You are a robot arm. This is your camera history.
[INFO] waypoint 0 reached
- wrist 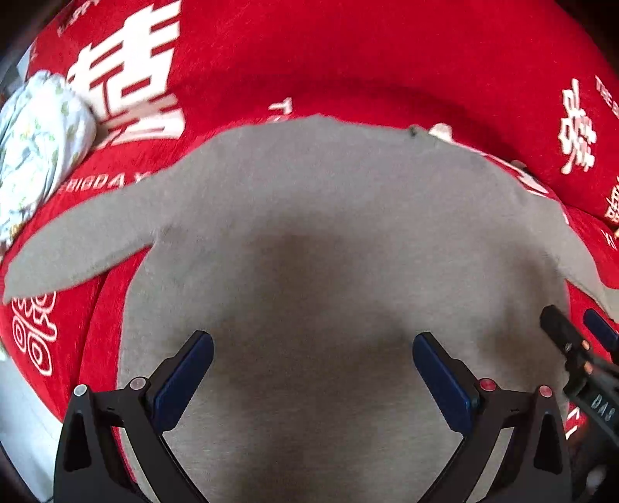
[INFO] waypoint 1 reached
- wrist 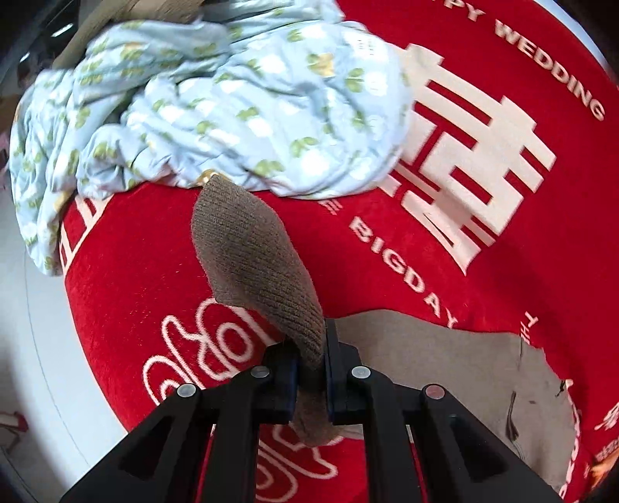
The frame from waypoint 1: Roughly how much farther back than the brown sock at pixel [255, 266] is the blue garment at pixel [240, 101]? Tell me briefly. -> The blue garment at pixel [240, 101] is 13.0 centimetres farther back.
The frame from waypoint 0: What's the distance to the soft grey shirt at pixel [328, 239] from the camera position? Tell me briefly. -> Close to 17.3 centimetres.
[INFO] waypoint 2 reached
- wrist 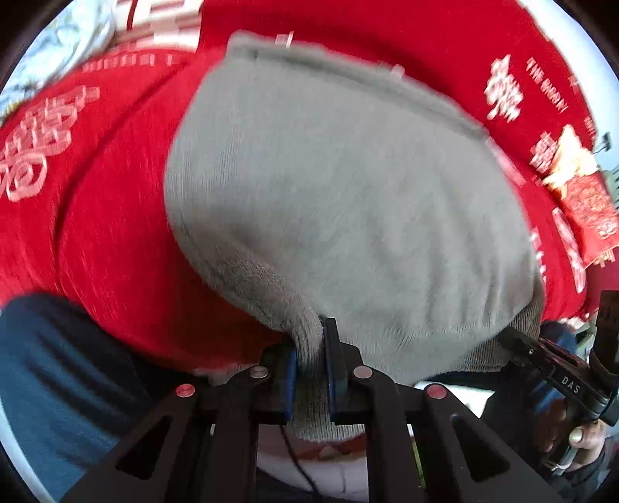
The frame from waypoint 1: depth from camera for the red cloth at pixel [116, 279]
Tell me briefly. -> Depth: 17.6 centimetres.
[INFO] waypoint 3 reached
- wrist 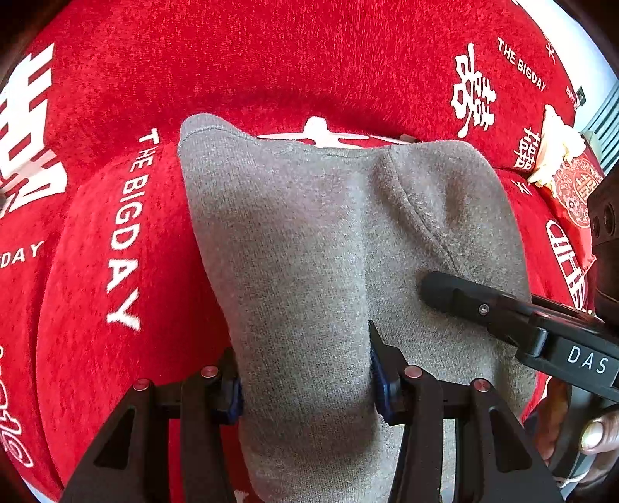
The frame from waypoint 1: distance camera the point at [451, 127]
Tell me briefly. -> Roughly 27.8 centimetres from the viewpoint.
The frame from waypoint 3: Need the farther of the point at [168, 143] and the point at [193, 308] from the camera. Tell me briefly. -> The point at [168, 143] is deeper.
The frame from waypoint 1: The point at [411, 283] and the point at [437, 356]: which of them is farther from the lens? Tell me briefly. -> I'd go with the point at [411, 283].
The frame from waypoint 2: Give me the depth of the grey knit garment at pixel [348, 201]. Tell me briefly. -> Roughly 14.9 centimetres.
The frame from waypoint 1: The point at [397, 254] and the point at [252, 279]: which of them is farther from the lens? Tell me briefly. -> Probably the point at [397, 254].
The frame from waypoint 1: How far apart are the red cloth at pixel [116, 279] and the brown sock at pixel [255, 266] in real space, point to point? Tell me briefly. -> Around 19.1 centimetres, point to point.
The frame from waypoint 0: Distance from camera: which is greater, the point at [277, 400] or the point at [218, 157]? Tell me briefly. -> The point at [218, 157], by depth.
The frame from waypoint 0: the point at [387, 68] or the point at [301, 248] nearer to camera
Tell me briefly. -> The point at [301, 248], I think.
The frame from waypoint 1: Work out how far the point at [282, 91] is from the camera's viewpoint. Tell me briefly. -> Its depth is about 22.8 centimetres.
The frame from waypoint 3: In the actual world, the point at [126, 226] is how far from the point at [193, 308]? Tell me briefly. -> Estimated: 12.5 centimetres.
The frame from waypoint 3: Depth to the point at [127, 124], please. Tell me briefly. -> Depth: 21.2 centimetres.
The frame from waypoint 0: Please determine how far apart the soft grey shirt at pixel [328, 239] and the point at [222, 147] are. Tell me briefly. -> Around 18.2 centimetres.
